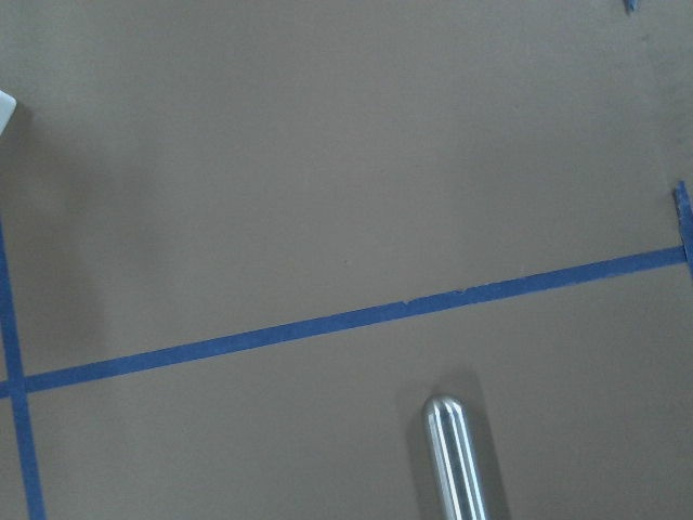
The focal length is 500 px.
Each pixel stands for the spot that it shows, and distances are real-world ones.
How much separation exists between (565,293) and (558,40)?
0.487 feet

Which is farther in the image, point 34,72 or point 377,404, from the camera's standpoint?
point 34,72

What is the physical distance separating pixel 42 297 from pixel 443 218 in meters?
0.241

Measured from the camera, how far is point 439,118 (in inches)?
11.63

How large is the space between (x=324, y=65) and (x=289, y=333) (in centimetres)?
16.0

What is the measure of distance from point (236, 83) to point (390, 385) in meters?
0.199

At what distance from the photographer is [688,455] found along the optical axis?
274 mm

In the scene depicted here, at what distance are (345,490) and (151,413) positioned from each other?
11.9 cm

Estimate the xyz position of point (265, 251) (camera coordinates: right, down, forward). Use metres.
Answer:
(-0.047, -0.007, 0.294)

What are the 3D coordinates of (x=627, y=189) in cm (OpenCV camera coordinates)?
(16.0, -4.2, 28.7)

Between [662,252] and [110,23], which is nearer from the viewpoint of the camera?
[662,252]

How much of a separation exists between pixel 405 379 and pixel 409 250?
73 mm

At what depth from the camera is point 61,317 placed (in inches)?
11.68

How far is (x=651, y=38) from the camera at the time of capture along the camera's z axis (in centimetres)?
29.4

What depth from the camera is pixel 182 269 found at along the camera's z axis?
29.6cm

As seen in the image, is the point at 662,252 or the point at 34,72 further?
the point at 34,72

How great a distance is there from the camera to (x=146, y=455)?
0.944ft

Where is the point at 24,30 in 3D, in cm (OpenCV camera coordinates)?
(-20.1, -14.5, 31.2)

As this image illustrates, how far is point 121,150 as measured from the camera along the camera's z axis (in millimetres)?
303

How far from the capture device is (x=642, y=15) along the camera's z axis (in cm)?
29.5

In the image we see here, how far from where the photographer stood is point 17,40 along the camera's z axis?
312 millimetres
